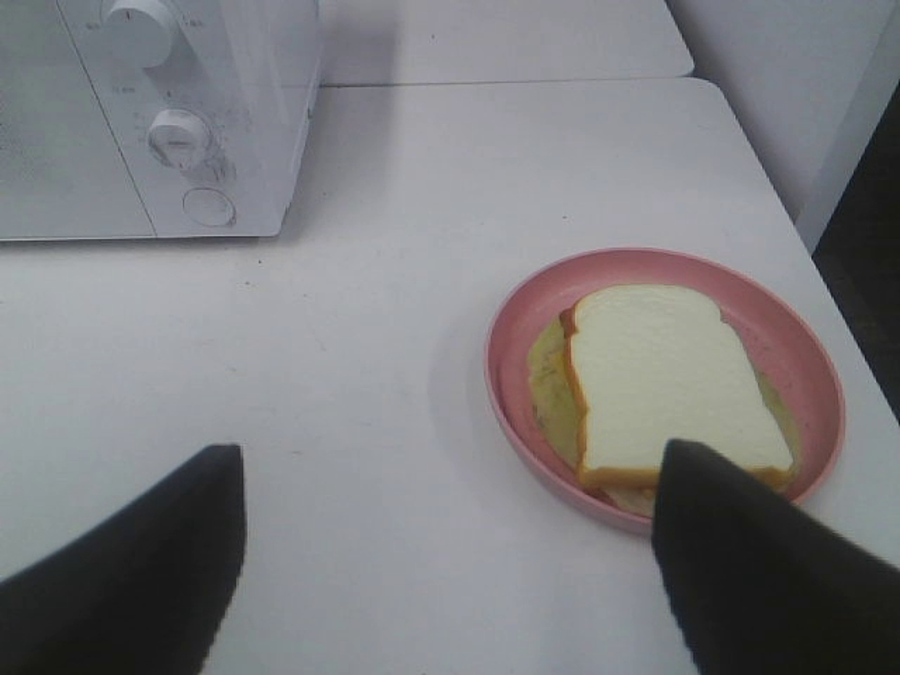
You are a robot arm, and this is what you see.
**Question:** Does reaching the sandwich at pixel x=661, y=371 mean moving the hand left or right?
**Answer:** right

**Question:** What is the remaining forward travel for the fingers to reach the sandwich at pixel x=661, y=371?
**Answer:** 254 mm

